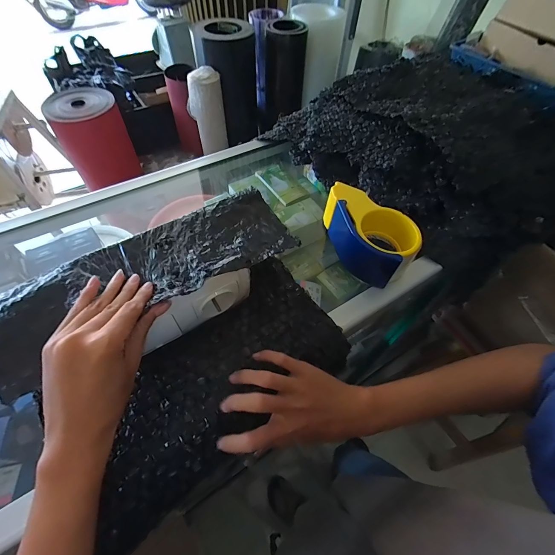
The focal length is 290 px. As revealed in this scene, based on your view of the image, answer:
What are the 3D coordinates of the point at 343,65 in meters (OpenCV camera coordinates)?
(0.421, -1.350, 1.863)

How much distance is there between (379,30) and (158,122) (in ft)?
4.624

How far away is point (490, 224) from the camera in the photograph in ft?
1.374

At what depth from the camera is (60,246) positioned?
474 millimetres

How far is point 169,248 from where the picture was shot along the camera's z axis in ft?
0.985

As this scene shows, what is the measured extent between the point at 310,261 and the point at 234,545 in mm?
1182

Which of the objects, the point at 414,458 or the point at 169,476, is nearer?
the point at 169,476

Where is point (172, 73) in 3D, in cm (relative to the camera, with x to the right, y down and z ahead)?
(-44.1, -85.6, 123.0)

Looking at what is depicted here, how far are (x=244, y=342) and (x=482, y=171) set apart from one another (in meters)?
0.404

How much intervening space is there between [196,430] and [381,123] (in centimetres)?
50.5

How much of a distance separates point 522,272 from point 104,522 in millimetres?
640

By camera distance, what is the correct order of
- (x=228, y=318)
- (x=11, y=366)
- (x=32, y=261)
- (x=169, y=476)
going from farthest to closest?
(x=32, y=261)
(x=228, y=318)
(x=169, y=476)
(x=11, y=366)

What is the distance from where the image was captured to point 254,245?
309 mm

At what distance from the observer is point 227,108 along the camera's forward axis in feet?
4.206

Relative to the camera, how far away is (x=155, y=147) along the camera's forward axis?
150.7 cm

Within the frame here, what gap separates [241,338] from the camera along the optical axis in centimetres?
32.2

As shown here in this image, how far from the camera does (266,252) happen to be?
303mm

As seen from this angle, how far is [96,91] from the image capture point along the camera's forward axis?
3.674 feet

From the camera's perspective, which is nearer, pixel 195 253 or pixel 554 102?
pixel 195 253

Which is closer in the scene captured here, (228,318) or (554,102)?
(228,318)

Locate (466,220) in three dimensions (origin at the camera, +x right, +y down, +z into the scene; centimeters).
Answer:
(27.0, -8.2, 41.8)

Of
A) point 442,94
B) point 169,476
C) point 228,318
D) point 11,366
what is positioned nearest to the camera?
point 11,366

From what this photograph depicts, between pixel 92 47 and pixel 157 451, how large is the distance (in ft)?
6.742
